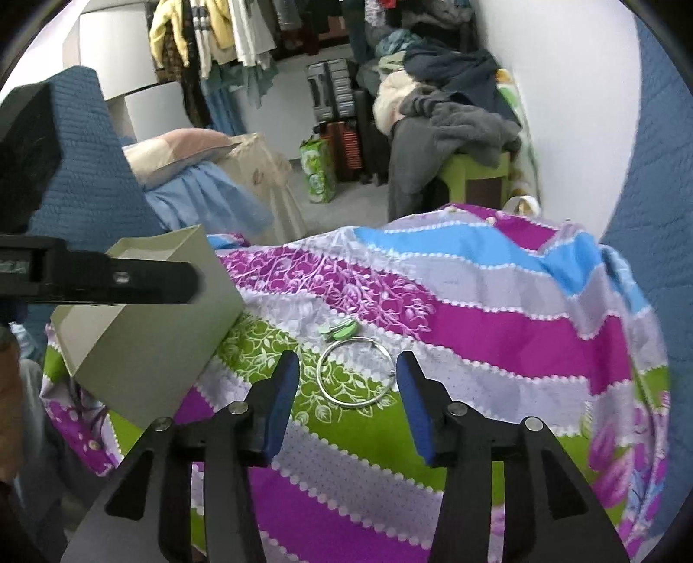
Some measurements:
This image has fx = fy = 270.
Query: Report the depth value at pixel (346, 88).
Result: Roughly 122.5 centimeters
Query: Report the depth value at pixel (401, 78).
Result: Roughly 85.5 centimeters
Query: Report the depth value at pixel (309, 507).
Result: Roughly 13.1 centimeters
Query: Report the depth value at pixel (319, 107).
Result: Roughly 133.9 centimeters
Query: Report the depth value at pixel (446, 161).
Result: Roughly 53.6 centimeters
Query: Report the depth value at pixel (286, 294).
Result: Roughly 27.5 centimeters
